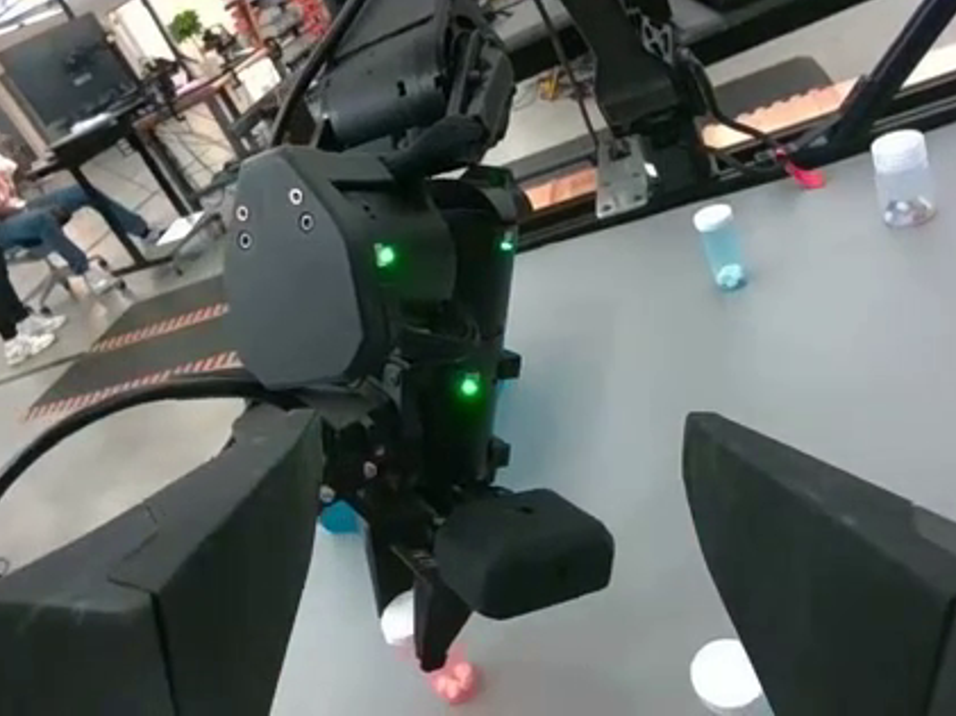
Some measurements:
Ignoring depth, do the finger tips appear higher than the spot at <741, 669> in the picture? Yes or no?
yes
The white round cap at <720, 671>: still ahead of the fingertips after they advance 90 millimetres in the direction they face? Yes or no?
yes
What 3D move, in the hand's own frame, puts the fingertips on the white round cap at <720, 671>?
right 3.9 inches, down 6.7 inches and forward 4.8 inches
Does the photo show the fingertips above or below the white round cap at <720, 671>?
above
